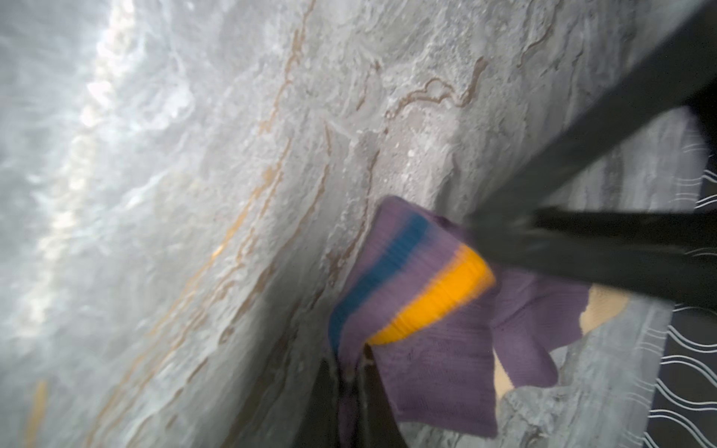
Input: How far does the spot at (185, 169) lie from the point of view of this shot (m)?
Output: About 0.077 m from the camera.
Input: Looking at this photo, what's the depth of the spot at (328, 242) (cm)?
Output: Somewhere near 10.1 cm.
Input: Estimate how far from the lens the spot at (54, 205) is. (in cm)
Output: I'd estimate 6.4 cm.
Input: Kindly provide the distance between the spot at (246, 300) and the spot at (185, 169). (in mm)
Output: 45 mm or so.
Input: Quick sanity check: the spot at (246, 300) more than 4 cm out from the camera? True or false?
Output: true
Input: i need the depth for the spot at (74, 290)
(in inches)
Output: It's about 2.7 in away.
